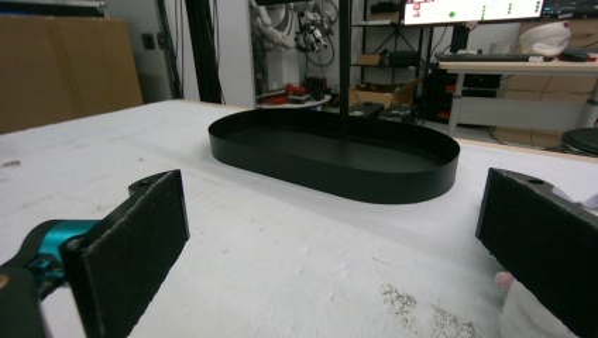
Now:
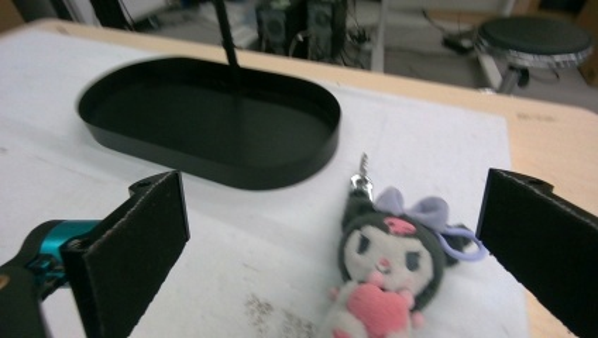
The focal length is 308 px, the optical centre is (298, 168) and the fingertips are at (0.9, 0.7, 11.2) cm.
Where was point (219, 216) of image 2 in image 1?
[337, 218]
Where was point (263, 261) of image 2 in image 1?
[394, 258]
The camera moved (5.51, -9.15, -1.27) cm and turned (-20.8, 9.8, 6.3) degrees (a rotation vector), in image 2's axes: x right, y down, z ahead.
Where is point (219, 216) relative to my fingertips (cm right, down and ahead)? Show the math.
Match in image 1: (337, 218)
Lens distortion: small
Without the rotation = (337, 218) rotated by (20.8, -9.8, -6.3) degrees = (283, 103)
Parallax in y = 103 − 216 = -113 px
Pixels from centre = 103 − 168 = -65 px
Depth = (focal length × move down − pixels from centre × move ahead) ÷ parallax = (308 × (-9.15) − (-65) × (-1.27)) ÷ (-113) = (-2818.2 − 82.55) ÷ (-113) = -2900.75 ÷ (-113) = 25.7 cm
Right of the camera = (x − centre x) × depth ÷ focal length = (219 − 298) × 25.7 ÷ 308 = -6.6 cm
Down from the camera = (y − centre y) × depth ÷ focal length = (216 − 168) × 25.7 ÷ 308 = 4.0 cm
From the fingertips = (right, down, depth) − fingertips = (-6.6, 4.0, 25.7) − (0.9, 0.7, 11.2) = (-7.5, 3.3, 14.5) cm
Between the fingers? no
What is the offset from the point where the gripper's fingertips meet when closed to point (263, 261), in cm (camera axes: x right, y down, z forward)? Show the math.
Match in image 1: (394, 258)
Lens distortion: small
Without the rotation = (394, 258) rotated by (20.8, -9.8, -6.3) degrees = (339, 135)
Parallax in y = 135 − 261 = -126 px
Pixels from centre = 135 − 168 = -33 px
Depth = (focal length × move down − pixels from centre × move ahead) ÷ parallax = (308 × (-9.15) − (-33) × (-1.27)) ÷ (-126) = (-2818.2 − 41.91) ÷ (-126) = -2860.11 ÷ (-126) = 22.7 cm
Right of the camera = (x − centre x) × depth ÷ focal length = (263 − 298) × 22.7 ÷ 308 = -2.6 cm
Down from the camera = (y − centre y) × depth ÷ focal length = (261 − 168) × 22.7 ÷ 308 = 6.9 cm
From the fingertips = (right, down, depth) − fingertips = (-2.6, 6.9, 22.7) − (0.9, 0.7, 11.2) = (-3.5, 6.2, 11.5) cm
Between the fingers? no
